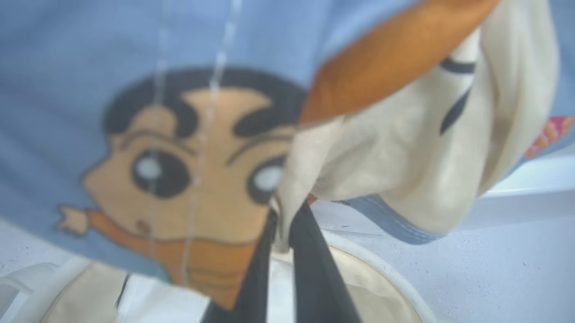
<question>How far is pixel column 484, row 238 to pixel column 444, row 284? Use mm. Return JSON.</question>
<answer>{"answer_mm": 207}</answer>
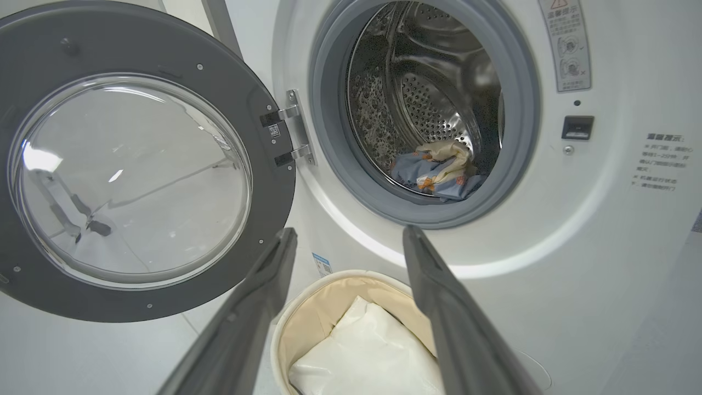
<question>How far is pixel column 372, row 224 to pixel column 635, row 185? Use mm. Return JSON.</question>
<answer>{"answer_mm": 371}</answer>
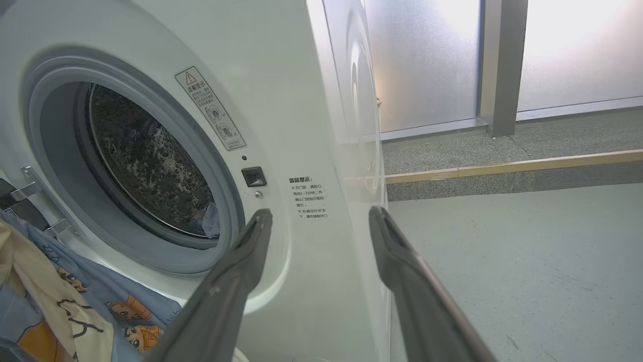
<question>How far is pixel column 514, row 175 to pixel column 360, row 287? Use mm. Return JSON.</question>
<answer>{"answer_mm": 852}</answer>
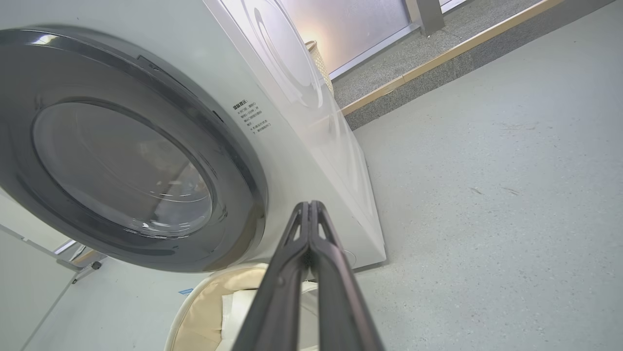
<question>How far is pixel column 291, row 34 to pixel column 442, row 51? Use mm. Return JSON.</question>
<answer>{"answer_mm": 662}</answer>
